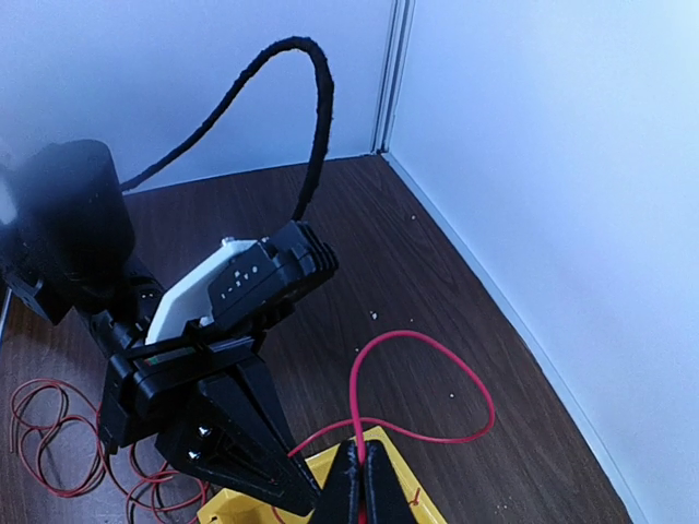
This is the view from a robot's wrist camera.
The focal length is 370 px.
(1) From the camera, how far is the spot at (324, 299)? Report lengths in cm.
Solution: 47.1 centimeters.
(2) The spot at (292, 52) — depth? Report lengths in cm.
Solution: 57.7 centimeters.
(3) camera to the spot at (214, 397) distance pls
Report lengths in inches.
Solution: 5.9 inches.
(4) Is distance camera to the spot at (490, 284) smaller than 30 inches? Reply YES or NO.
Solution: YES.
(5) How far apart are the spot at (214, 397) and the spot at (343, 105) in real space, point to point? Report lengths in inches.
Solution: 26.0 inches.
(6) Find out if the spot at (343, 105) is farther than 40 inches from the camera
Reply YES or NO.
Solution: NO.
